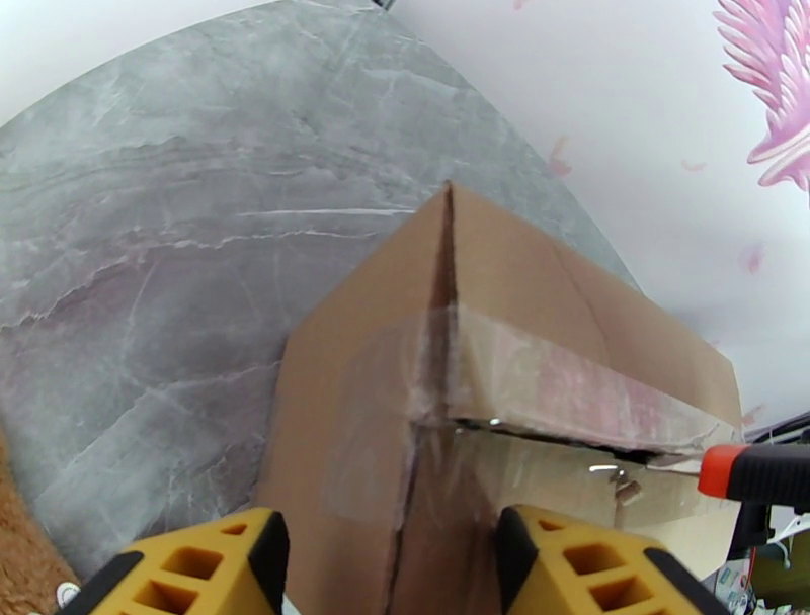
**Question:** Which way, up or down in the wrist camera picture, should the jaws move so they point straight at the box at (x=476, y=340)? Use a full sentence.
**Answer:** For the fingers to point right at the box at (x=476, y=340), the wrist-cam view says move up.

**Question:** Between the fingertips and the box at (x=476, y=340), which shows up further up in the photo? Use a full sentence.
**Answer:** In the photo, the box at (x=476, y=340) appears further up.

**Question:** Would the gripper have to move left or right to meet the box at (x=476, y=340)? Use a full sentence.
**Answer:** For alignment with the box at (x=476, y=340), the direction of travel is right.

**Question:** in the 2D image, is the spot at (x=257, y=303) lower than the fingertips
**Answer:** No.

